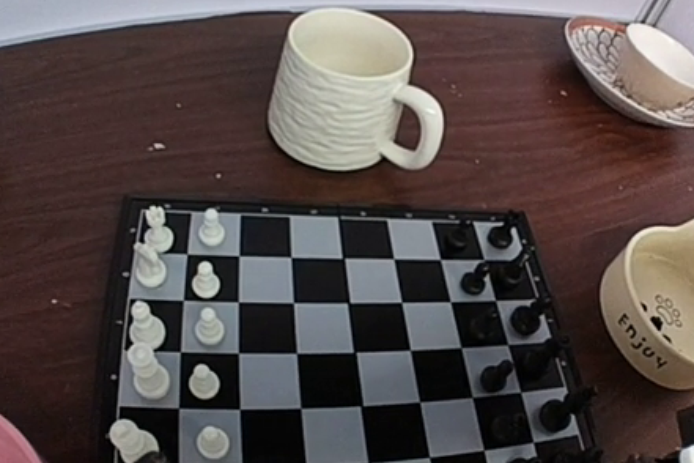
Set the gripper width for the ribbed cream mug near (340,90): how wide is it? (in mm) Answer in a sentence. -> The span of the ribbed cream mug near (340,90) from edge to edge is 102 millimetres.
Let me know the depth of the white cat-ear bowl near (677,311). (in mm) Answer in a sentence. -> Relative to the camera, the white cat-ear bowl near (677,311) sits at a depth of 376 millimetres.
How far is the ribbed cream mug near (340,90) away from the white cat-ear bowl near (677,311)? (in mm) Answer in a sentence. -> The white cat-ear bowl near (677,311) lies at a distance from the ribbed cream mug near (340,90) of about 306 millimetres.
